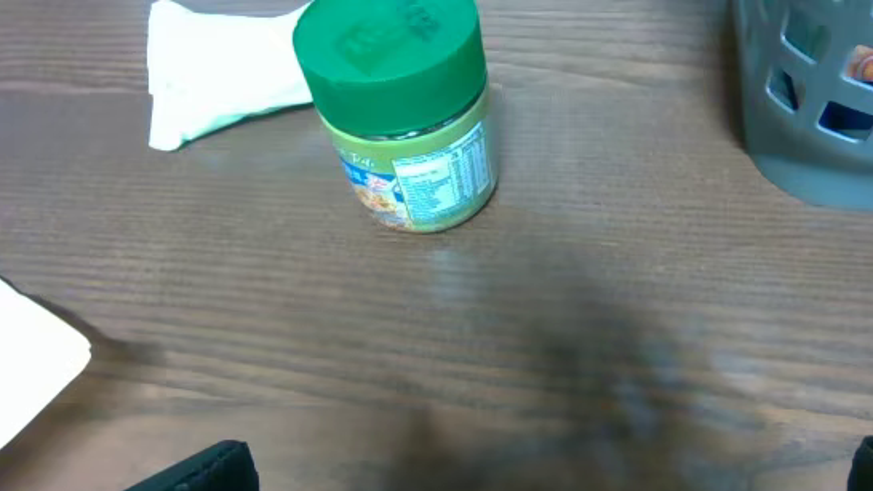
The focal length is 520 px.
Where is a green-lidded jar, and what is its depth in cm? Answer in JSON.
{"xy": [390, 53], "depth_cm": 17.5}
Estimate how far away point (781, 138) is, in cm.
21.1
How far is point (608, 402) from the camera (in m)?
0.191
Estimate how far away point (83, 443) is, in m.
0.195
